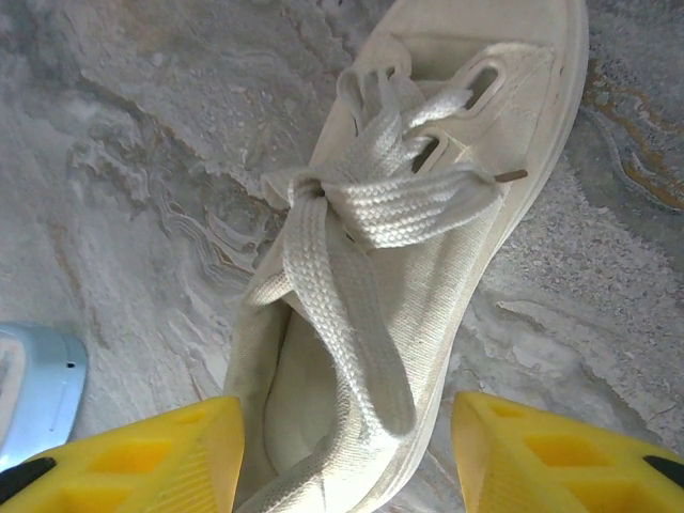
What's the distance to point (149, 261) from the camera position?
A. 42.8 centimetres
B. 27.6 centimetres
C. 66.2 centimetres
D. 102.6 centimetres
B. 27.6 centimetres
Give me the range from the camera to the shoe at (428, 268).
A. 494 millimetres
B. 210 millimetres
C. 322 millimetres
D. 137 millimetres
D. 137 millimetres
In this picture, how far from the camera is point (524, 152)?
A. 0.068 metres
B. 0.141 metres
B. 0.141 metres
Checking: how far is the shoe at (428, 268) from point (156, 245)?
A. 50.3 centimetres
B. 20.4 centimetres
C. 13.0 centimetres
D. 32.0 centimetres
B. 20.4 centimetres
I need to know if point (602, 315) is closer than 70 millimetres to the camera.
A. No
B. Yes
A. No
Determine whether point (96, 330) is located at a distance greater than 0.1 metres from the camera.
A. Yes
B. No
A. Yes
